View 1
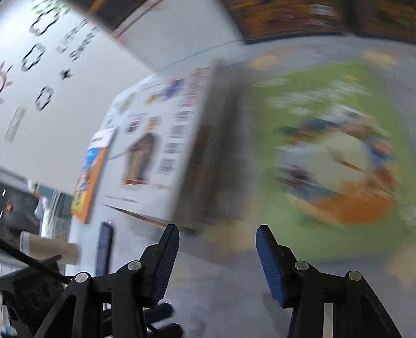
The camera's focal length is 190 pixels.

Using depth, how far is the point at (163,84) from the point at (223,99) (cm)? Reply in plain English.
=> They're about 11.6 centimeters apart.
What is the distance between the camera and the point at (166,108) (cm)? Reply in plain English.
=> The point at (166,108) sits about 24.0 centimeters away.
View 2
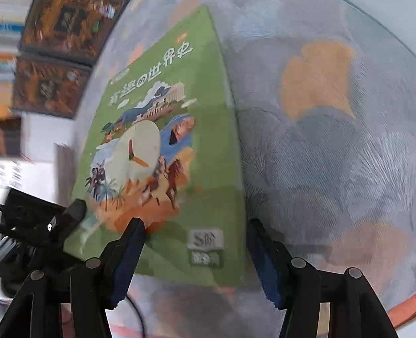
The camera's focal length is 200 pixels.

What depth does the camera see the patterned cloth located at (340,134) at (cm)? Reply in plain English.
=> It's about 9.2 centimeters away.
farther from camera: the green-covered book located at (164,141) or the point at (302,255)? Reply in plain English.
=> The green-covered book located at (164,141) is further away.
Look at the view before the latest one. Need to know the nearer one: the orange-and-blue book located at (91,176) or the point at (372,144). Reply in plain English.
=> The point at (372,144) is closest.
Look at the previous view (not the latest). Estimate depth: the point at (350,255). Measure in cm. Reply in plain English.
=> It's 11.4 centimeters away.
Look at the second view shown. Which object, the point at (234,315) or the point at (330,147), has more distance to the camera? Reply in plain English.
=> I think the point at (234,315).
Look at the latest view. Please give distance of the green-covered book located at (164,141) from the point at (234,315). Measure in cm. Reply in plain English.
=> It comes to 14.1 centimeters.
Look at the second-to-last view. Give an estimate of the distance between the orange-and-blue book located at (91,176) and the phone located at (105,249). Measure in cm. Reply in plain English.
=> It comes to 24.7 centimeters.
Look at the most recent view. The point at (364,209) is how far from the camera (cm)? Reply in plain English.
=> I'd estimate 8.1 centimeters.
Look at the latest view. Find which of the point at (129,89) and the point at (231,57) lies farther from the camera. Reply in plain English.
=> It's the point at (129,89).
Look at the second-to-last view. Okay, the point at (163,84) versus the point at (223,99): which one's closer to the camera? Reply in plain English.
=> I'd say the point at (223,99).
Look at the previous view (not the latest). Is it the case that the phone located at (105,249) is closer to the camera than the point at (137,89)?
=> yes
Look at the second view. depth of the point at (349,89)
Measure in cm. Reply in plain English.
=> The camera is 8.7 centimeters from the point at (349,89).
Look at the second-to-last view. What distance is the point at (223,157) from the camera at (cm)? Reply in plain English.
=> 22.7 centimeters from the camera.
